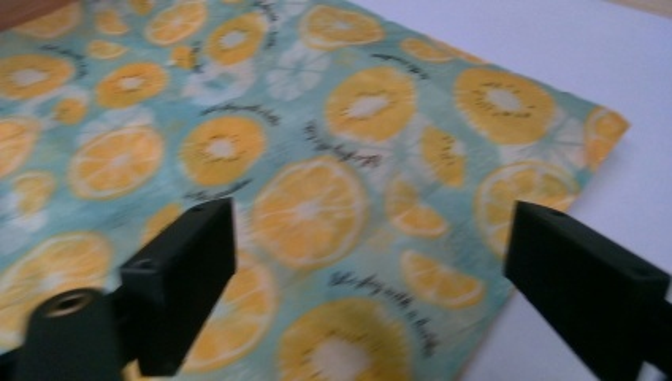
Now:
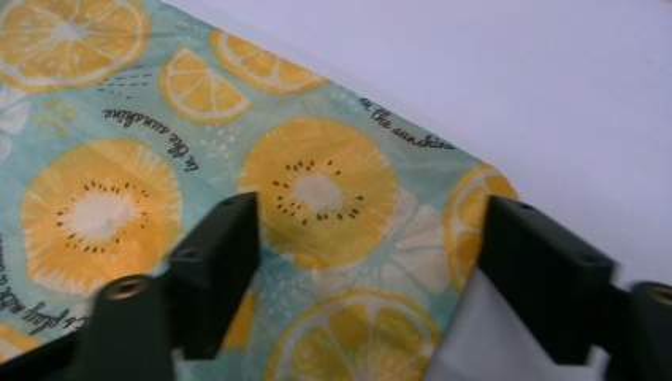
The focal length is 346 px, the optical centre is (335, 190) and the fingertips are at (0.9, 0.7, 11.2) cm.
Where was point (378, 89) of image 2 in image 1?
[528, 69]
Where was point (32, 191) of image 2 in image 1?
[333, 96]
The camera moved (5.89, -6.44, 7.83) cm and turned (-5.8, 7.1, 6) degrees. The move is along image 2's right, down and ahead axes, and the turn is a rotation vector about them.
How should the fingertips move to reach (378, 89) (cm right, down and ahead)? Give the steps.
Same point in image 1: (528, 69)
Lens distortion: small
With the camera's turn undone = (528, 69) rotated by (5.8, -7.1, -6) degrees = (467, 19)
Shift in x = 467 - 378 = 89 px
Pixels from centre = 467 - 335 = 132 px
Depth = (focal length * move right - pixels from centre * move ahead) / shift = (346 * 5.89 - 132 * 7.83) / 89 = (2037.94 - 1033.56) / 89 = 1004.38 / 89 = 11.3 cm
Right of the camera = (x - centre x) * depth / focal length = (378 - 335) * 11.3 / 346 = 1.4 cm
Down from the camera = (y - centre y) * depth / focal length = (89 - 190) * 11.3 / 346 = -3.3 cm
Offset = (right, down, depth) - fingertips = (1.4, -3.3, 11.3) - (0.9, 0.7, 11.2) = (0.5, -4.0, 0.1) cm
Between the fingers? no
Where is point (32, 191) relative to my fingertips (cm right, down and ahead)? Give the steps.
Same point in image 1: (333, 96)
Lens distortion: small
With the camera's turn undone = (333, 96) rotated by (5.8, -7.1, -6) degrees = (277, 59)
Shift in x = 277 - 32 = 245 px
Pixels from centre = 277 - 335 = -58 px
Depth = (focal length * move right - pixels from centre * move ahead) / shift = (346 * 5.89 - (-58) * 7.83) / 245 = (2037.94 - (-454.14)) / 245 = 2492.08 / 245 = 10.2 cm
Right of the camera = (x - centre x) * depth / focal length = (32 - 335) * 10.2 / 346 = -8.9 cm
Down from the camera = (y - centre y) * depth / focal length = (191 - 190) * 10.2 / 346 = 0.0 cm
Offset = (right, down, depth) - fingertips = (-8.9, 0.0, 10.2) - (0.9, 0.7, 11.2) = (-9.8, -0.7, -1.0) cm
Between the fingers? no
